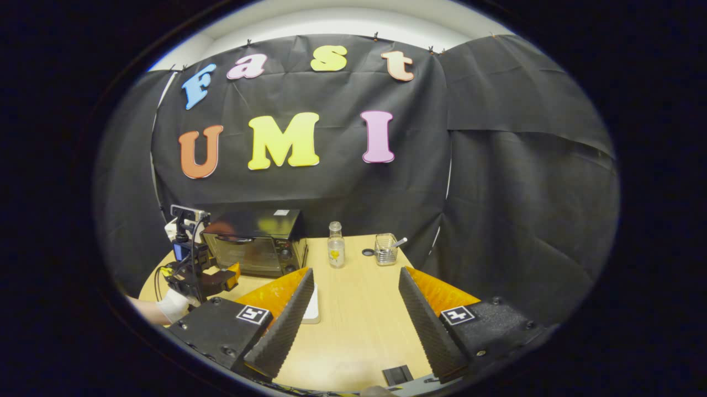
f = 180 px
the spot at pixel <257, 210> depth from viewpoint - 647 mm.
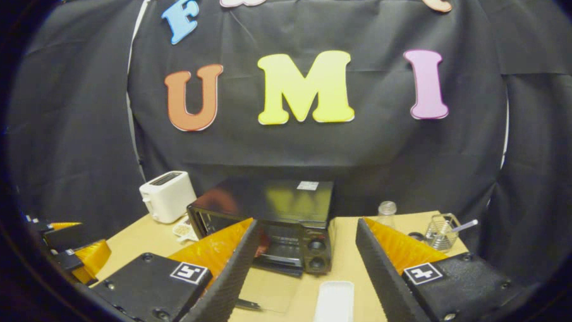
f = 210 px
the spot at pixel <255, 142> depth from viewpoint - 783 mm.
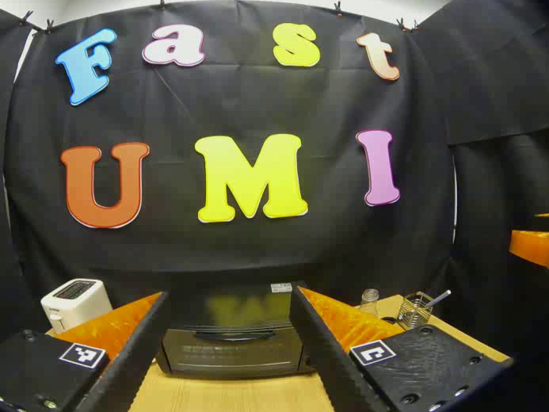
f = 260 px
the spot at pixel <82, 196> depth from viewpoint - 588 mm.
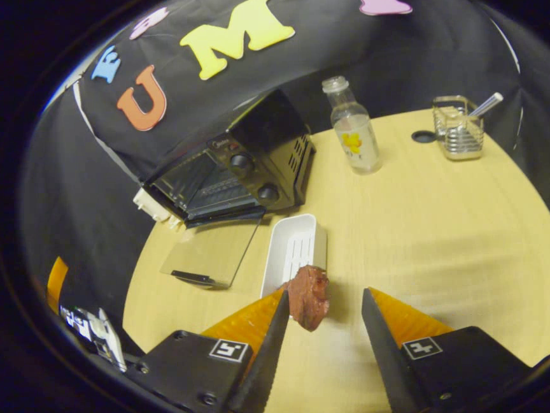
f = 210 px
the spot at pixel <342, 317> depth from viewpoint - 192 mm.
